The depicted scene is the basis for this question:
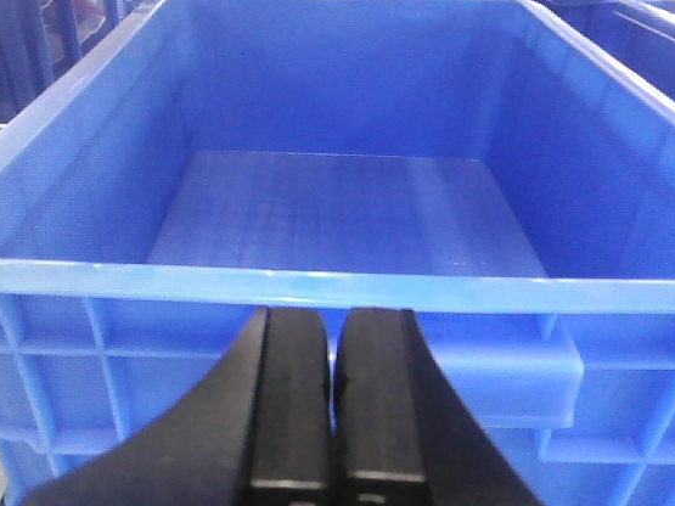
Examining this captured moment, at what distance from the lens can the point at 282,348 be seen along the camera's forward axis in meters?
0.103

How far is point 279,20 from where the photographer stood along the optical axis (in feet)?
1.711

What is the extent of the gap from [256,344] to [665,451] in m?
0.194

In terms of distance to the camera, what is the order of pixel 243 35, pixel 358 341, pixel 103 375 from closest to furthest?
pixel 358 341 < pixel 103 375 < pixel 243 35

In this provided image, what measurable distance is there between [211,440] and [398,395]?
1.12 inches

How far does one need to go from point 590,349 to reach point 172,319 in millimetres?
134

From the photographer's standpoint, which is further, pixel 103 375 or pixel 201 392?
pixel 103 375

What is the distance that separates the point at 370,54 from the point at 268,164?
0.461ft

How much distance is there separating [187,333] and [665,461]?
0.179 meters

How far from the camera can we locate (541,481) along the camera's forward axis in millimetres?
243

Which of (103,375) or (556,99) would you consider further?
(556,99)

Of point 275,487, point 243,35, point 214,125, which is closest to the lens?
point 275,487

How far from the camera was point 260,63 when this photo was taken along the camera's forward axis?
21.38 inches

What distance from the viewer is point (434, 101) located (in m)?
0.567

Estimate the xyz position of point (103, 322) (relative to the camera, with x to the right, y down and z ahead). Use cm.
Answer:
(-7.3, 2.2, 18.7)

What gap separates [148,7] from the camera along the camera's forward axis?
1.470 ft

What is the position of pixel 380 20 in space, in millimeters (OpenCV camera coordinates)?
(38, -206, 523)

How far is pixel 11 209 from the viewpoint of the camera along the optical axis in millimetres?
234

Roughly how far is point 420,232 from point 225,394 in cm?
41.1

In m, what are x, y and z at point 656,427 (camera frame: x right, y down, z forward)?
(0.112, 0.061, 0.223)

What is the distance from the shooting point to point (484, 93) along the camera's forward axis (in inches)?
22.10

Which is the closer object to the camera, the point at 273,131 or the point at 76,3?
the point at 273,131

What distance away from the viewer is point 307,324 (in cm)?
11.1
